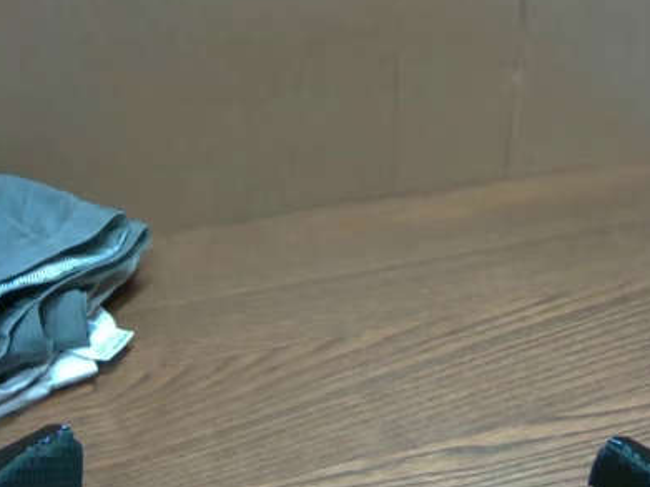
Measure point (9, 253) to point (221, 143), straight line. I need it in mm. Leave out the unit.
241
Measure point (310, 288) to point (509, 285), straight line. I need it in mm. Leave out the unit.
173
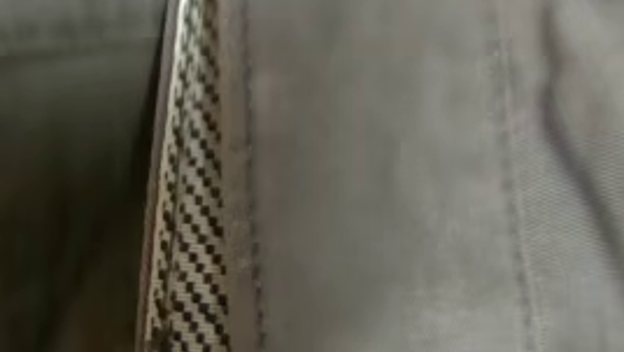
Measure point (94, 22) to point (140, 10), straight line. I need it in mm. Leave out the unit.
6
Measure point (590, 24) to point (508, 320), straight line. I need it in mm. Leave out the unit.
44
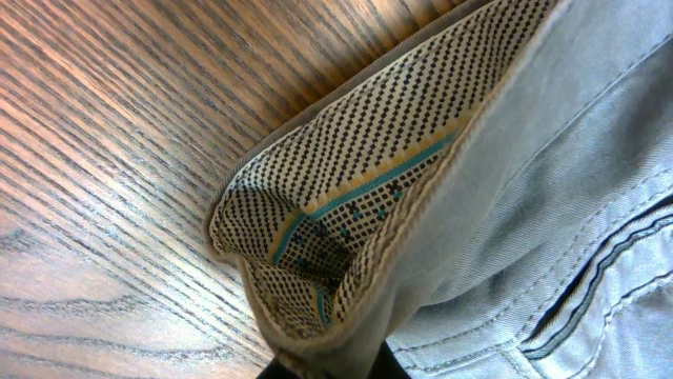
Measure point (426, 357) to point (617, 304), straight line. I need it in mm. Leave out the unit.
74
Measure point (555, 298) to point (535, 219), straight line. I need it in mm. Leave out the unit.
34
